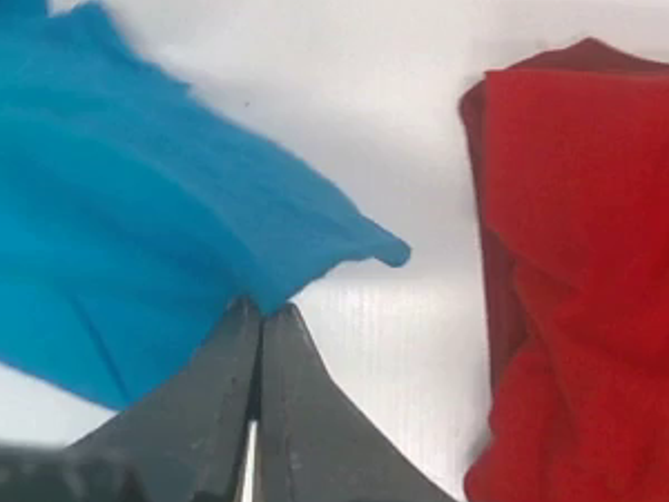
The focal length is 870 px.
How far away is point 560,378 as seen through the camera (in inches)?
16.82

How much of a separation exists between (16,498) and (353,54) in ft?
1.440

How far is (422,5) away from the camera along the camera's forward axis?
449 millimetres

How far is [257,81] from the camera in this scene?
0.464 meters

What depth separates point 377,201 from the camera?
46.1cm

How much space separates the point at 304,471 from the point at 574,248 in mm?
374

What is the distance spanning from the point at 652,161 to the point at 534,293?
0.274 feet

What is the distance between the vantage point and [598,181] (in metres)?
0.429

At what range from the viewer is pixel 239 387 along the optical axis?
0.099 metres

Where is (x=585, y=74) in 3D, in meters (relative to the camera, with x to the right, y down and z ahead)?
(0.124, -0.088, 0.440)

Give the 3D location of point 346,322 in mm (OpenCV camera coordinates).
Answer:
(6, 37, 469)

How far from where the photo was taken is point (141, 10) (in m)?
0.471

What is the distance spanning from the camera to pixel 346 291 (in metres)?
0.468

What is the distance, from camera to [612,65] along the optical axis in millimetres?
444

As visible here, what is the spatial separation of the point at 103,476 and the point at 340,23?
1.445ft

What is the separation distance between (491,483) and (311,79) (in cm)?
43.8

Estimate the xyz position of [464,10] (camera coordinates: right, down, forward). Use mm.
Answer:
(66, -124, 446)
